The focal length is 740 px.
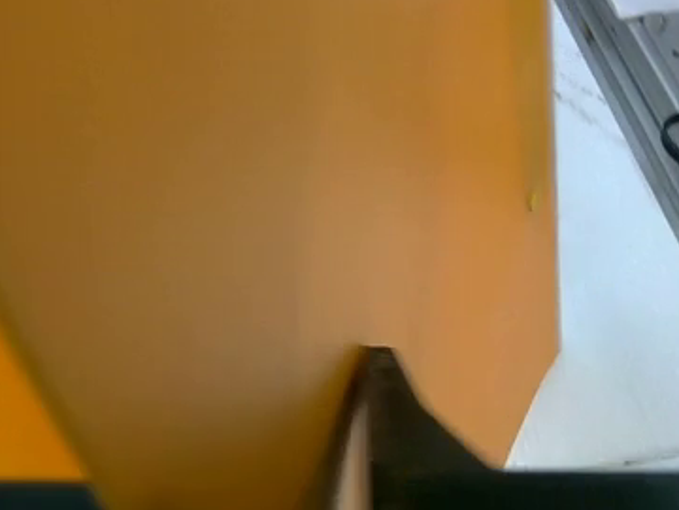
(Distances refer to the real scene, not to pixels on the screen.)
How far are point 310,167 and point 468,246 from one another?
3.96 inches

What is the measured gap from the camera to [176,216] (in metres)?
0.085

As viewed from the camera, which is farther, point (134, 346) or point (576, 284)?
point (576, 284)

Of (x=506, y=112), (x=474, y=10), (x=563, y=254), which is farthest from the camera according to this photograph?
(x=563, y=254)

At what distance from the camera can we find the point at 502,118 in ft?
0.739

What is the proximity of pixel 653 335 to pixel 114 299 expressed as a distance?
349mm

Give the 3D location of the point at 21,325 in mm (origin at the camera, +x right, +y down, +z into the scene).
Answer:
(-28, 6, 67)

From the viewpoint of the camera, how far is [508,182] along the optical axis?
0.240 m

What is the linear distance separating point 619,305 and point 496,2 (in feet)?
0.728

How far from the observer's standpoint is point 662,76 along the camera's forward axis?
0.471 m

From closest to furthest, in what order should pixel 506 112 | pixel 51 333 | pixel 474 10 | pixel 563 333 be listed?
pixel 51 333 < pixel 474 10 < pixel 506 112 < pixel 563 333

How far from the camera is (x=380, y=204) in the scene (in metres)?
0.150

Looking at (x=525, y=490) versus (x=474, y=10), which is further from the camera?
(x=474, y=10)

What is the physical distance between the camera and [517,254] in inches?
10.42

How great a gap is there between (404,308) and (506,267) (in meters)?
0.096

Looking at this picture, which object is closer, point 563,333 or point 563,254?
point 563,333

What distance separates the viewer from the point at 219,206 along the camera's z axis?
0.307 feet

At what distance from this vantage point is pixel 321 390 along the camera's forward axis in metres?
0.123

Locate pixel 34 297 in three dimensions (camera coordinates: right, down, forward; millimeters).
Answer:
(-27, 4, 67)

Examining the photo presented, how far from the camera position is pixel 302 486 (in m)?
0.109

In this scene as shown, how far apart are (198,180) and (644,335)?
1.089ft

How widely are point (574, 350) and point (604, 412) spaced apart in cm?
3.4

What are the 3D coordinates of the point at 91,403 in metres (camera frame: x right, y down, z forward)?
(-0.024, 0.015, 0.073)
